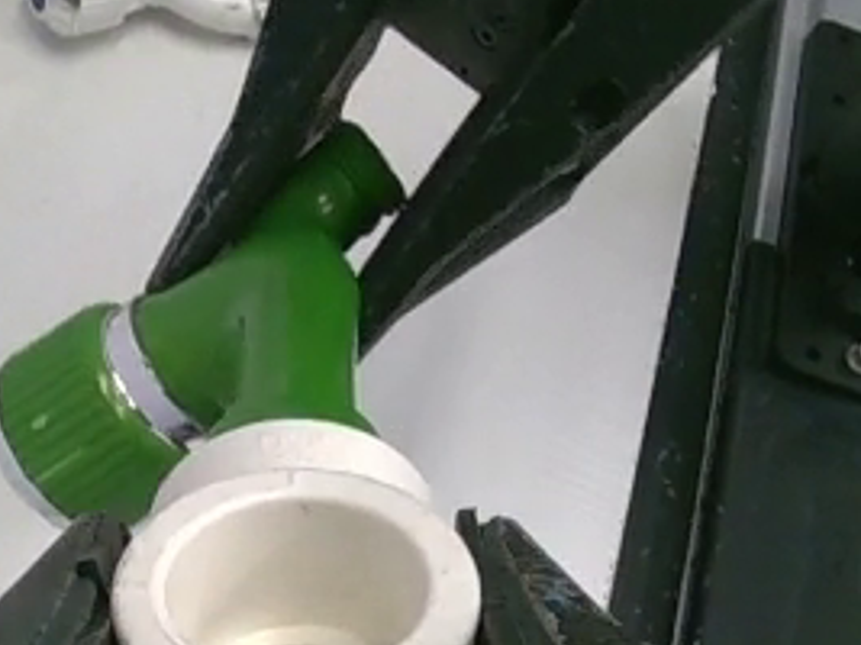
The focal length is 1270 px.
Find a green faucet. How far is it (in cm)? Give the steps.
Location: (101, 404)
Endpoints: (39, 499), (352, 277)
Size in pixels = √((352 - 39)² + (499 - 277)²) = 384 px
Real size ≈ 6.7 cm
Depth = focal length · real size / size in pixels = 1270 · 6.7 / 384 = 22.2 cm
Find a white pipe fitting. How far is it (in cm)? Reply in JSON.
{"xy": [295, 591], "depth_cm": 13.0}
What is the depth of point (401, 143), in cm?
50.5
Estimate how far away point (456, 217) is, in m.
0.213
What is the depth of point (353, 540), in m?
0.129
